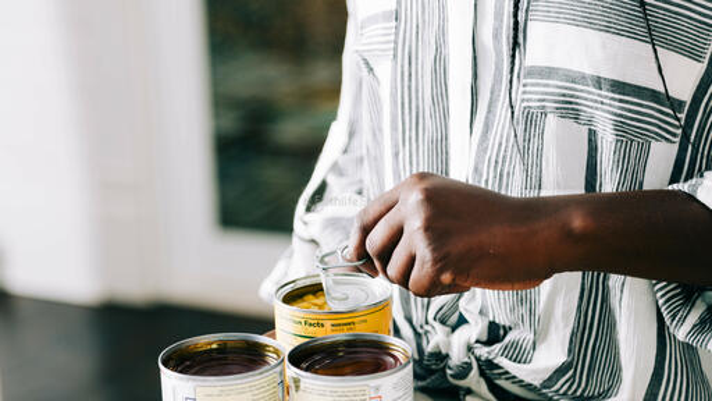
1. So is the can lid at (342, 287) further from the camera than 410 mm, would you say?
yes
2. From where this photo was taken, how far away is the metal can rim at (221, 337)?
Around 718 mm.
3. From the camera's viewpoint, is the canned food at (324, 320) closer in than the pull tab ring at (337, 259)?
yes
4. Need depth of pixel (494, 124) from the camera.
Approximately 818 mm.
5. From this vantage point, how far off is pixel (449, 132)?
The depth is 861 mm.
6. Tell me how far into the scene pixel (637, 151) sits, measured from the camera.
About 775 mm from the camera.
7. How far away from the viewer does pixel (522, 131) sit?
I'd say 804 mm.
